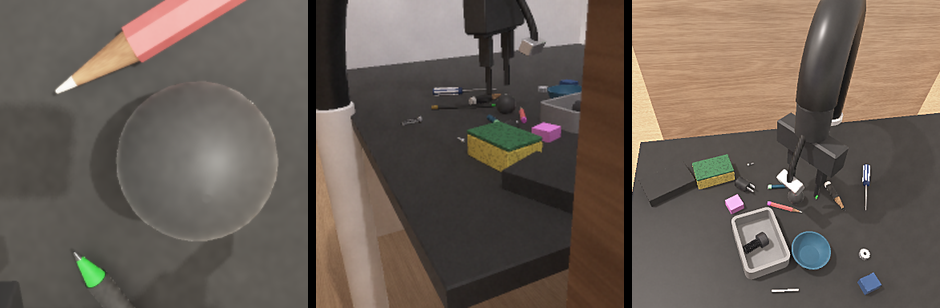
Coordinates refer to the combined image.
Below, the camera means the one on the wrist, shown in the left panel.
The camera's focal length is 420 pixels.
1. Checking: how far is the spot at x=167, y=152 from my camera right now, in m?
0.09 m
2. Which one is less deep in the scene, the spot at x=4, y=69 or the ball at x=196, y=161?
the ball at x=196, y=161
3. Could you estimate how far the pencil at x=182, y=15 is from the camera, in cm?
10 cm
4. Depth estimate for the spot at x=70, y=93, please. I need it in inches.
5 in
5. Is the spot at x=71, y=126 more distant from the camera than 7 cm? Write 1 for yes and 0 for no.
1
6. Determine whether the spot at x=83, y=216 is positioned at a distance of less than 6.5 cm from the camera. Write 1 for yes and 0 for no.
0
